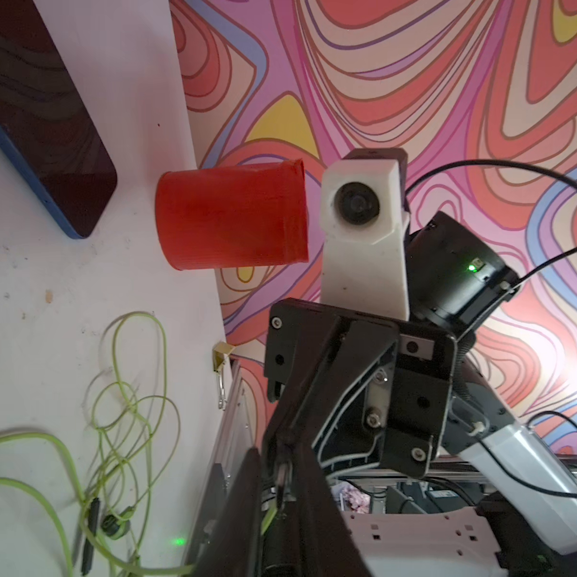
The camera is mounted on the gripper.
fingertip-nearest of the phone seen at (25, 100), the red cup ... the phone
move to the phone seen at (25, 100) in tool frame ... left by 13.5 cm, up by 9.2 cm, forward by 13.4 cm
